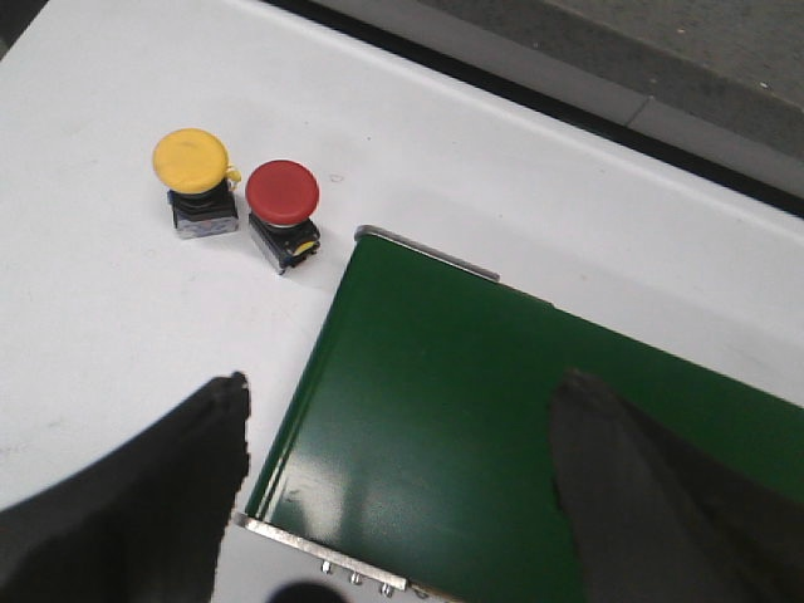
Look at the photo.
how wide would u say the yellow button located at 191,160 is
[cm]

Something like 3.7 cm.

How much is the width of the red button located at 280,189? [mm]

38 mm or so.

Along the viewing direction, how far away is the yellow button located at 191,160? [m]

Depth: 0.324 m.

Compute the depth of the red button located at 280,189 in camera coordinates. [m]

Its depth is about 0.324 m.

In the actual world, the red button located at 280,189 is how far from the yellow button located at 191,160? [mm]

Straight line: 49 mm.

